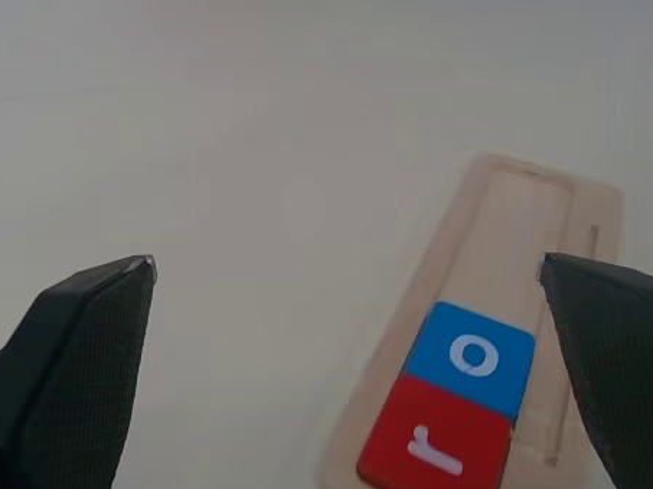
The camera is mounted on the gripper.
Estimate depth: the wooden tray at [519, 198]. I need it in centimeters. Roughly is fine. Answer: 24 cm
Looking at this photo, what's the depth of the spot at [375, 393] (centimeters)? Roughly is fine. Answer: 17 cm
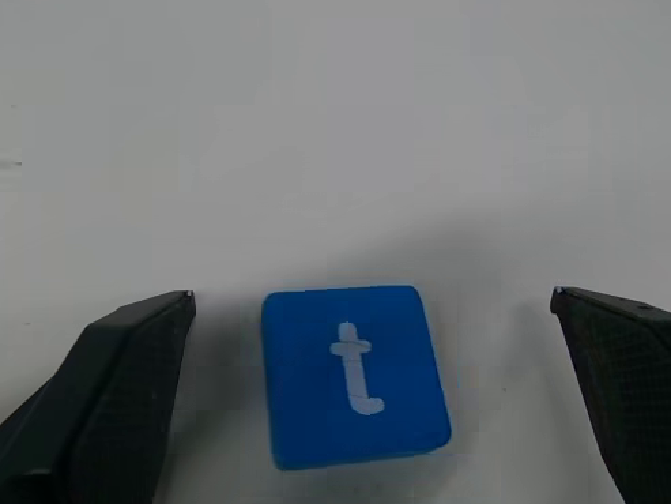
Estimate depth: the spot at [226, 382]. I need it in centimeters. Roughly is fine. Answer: 11 cm
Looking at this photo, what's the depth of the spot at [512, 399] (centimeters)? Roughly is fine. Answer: 11 cm
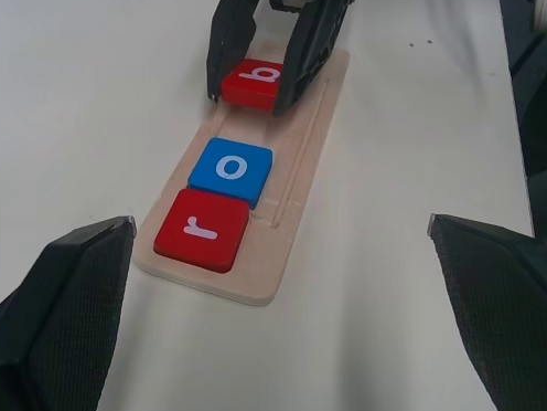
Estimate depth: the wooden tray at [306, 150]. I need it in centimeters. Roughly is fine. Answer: 21 cm
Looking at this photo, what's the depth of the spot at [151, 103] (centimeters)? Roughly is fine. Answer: 23 cm
